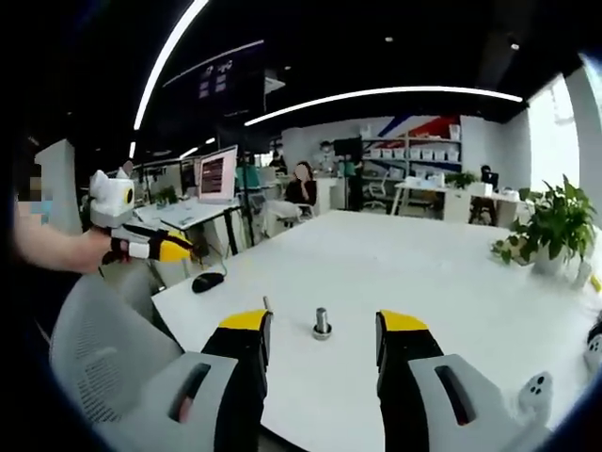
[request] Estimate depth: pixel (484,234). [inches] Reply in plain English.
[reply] The distance from the camera to pixel (484,234) is 28.6 in.
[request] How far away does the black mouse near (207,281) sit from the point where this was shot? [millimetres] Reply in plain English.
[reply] The black mouse near (207,281) lies at roughly 500 mm from the camera.
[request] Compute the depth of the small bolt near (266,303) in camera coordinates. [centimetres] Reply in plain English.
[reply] Relative to the camera, the small bolt near (266,303) sits at a depth of 37.9 cm.
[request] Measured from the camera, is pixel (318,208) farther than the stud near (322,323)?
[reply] yes
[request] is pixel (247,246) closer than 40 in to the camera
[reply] no
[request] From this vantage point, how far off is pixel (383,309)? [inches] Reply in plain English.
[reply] In this image, the depth of pixel (383,309) is roughly 15.6 in.
